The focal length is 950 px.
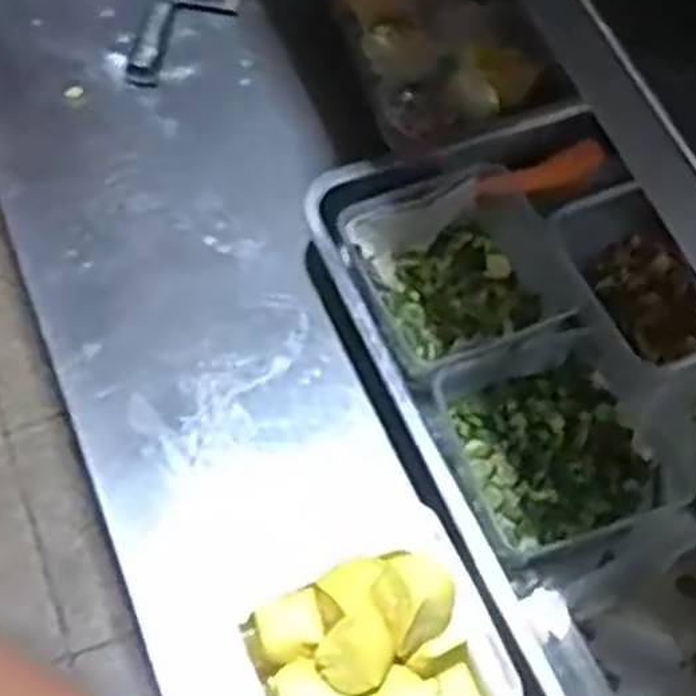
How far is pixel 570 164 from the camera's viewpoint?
830 mm

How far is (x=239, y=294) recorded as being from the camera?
2.689ft

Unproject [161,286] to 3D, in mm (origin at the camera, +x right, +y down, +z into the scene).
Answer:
(-155, -50, 823)

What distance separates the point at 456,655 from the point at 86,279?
439mm

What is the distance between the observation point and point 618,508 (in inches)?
27.71

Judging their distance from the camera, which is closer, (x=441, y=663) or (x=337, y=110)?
(x=441, y=663)

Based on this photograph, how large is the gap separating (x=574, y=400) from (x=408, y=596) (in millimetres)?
221

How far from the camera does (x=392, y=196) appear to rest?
2.638 feet

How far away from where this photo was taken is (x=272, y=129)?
35.73 inches

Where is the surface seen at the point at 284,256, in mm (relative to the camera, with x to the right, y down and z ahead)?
(-53, -78, 841)

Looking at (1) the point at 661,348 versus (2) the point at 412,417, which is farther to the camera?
(1) the point at 661,348

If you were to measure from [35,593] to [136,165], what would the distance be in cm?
86.4

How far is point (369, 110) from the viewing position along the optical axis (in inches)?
35.77

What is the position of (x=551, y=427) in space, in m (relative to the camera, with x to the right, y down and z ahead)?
(0.160, 0.062, 0.732)

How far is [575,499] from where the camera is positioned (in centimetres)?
72.1

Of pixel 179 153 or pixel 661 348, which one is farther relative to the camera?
pixel 179 153

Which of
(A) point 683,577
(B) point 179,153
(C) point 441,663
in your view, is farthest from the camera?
(B) point 179,153

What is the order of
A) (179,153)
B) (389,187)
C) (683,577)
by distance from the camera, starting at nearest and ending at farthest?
1. (683,577)
2. (389,187)
3. (179,153)

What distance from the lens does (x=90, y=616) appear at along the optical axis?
142.4 centimetres

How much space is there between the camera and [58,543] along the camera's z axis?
1495mm

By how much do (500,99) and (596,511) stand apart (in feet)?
1.351

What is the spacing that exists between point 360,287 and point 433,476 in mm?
169

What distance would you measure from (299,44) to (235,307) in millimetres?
310
